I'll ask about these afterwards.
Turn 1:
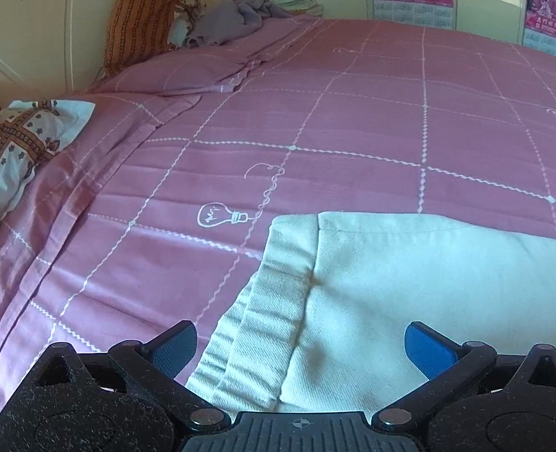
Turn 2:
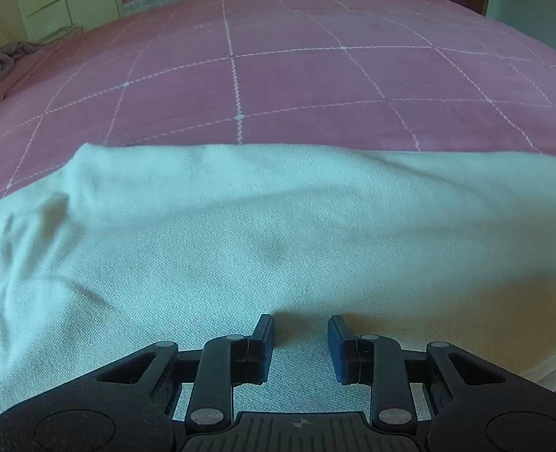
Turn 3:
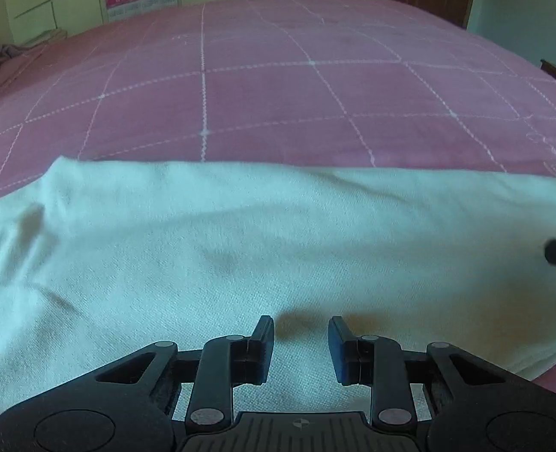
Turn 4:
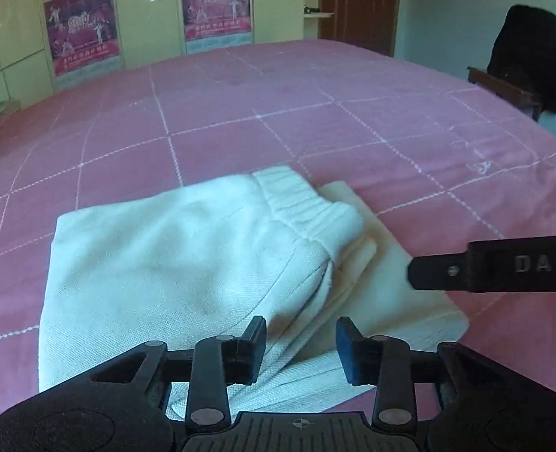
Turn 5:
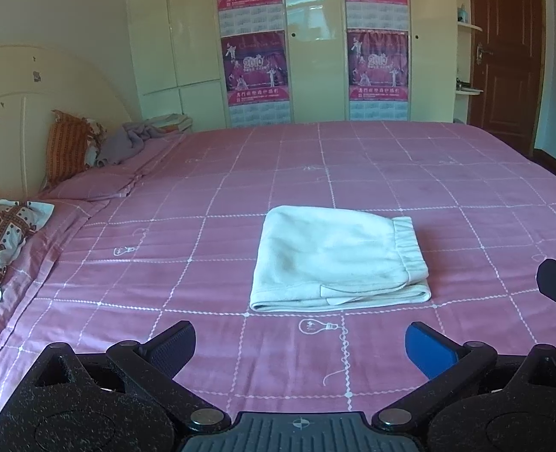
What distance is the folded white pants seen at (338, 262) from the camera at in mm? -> 536 mm
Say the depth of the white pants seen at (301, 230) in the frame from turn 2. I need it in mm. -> 190 mm
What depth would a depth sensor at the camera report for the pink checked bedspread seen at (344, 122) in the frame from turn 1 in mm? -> 369 mm
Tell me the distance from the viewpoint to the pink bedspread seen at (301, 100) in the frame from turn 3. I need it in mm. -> 360 mm
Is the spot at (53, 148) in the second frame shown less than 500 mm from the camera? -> yep
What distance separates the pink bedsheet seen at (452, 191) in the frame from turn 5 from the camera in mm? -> 767 mm
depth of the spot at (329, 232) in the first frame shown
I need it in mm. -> 245 mm
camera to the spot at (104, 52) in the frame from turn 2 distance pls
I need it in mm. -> 576 mm
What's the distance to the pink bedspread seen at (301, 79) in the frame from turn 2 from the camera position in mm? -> 348 mm
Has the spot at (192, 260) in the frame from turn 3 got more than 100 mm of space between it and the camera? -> yep
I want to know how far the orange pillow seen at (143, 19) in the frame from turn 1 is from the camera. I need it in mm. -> 660 mm
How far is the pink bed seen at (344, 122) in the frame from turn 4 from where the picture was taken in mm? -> 521 mm
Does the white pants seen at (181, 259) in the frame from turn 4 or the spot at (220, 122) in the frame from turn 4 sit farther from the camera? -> the spot at (220, 122) in the frame from turn 4
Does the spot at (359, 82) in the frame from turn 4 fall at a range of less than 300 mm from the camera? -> nope
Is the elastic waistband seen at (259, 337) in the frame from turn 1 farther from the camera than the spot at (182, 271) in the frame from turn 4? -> nope
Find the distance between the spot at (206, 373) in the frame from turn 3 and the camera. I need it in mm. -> 79 mm
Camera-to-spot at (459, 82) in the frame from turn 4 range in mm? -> 735 mm
